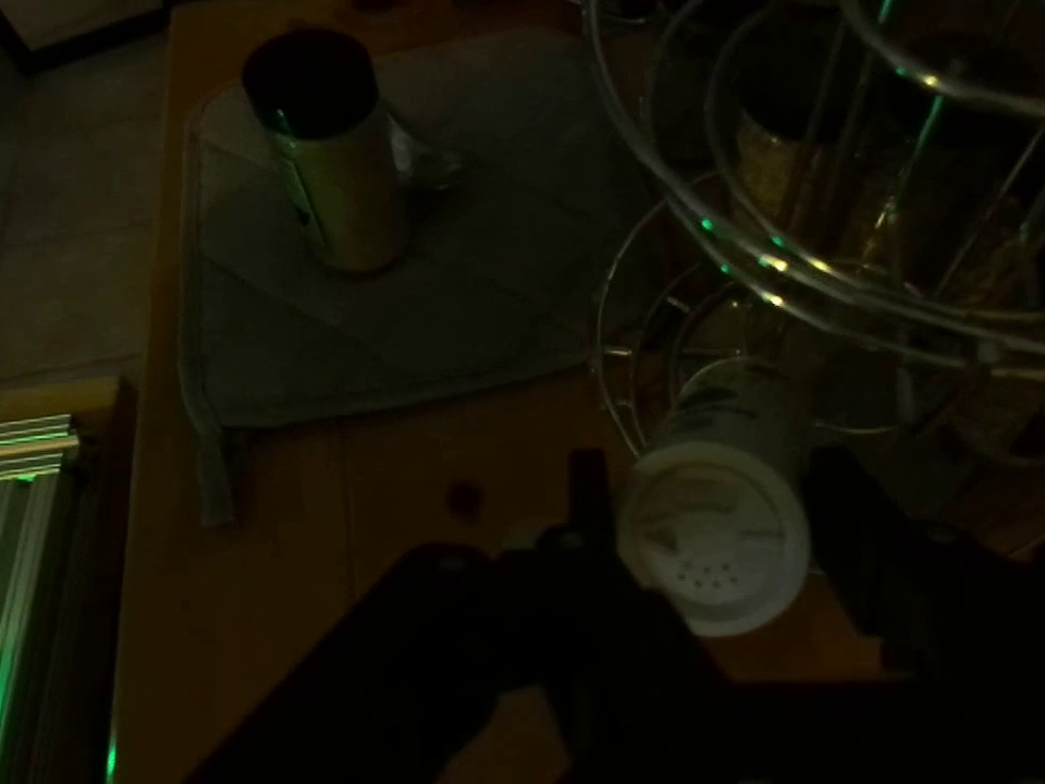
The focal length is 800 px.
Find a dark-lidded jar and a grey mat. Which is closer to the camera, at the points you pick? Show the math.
Dark-lidded jar: at (330, 152), depth ~ 28.3 cm
Grey mat: at (477, 282), depth ~ 33.9 cm
Comparison: 28.3 < 33.9
Answer: dark-lidded jar
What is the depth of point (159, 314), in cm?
33.9
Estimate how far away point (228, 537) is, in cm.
29.0
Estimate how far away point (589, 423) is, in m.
0.310
